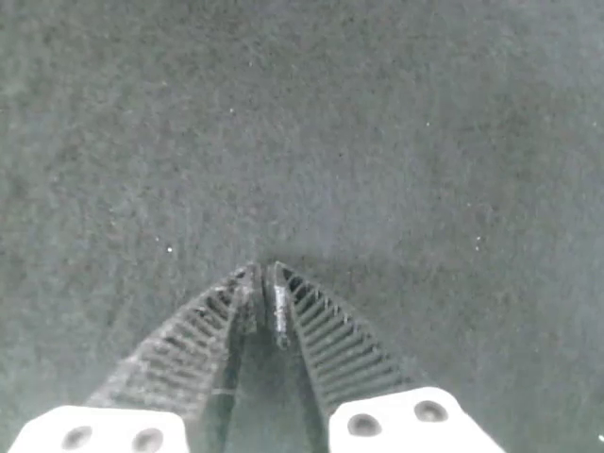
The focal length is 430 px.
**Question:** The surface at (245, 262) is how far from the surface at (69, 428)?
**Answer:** 2.5 inches

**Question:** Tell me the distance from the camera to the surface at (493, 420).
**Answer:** 5.6 inches

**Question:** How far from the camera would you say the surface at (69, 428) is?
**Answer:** 3.0 inches

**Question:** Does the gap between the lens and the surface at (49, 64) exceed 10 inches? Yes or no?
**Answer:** No

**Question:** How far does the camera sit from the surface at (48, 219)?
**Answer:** 4.7 inches

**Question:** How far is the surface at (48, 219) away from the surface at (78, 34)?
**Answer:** 2.1 inches

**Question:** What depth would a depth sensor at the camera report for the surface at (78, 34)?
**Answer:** 4.8 inches

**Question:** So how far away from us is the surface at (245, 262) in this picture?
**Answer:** 5.0 inches

